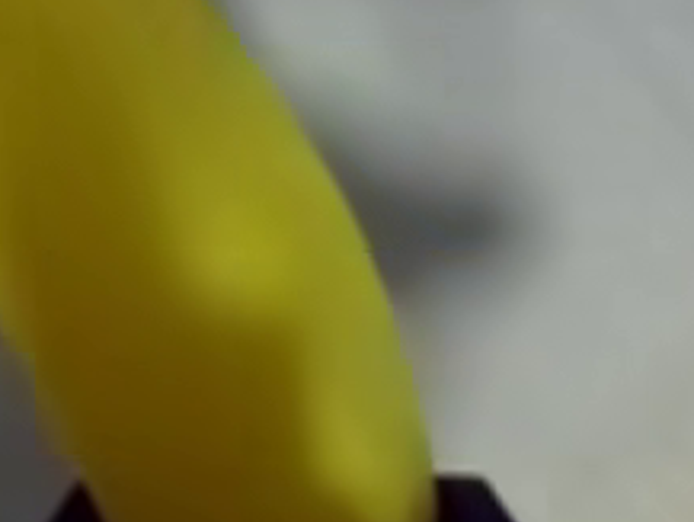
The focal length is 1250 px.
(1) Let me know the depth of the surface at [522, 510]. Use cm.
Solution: 33.3 centimetres
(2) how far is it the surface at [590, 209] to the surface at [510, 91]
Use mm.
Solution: 38 millimetres
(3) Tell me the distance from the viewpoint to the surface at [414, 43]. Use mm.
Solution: 313 millimetres
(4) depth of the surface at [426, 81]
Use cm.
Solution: 31.5 centimetres
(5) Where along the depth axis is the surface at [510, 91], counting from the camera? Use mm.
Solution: 319 millimetres
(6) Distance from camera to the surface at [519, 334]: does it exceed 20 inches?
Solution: No
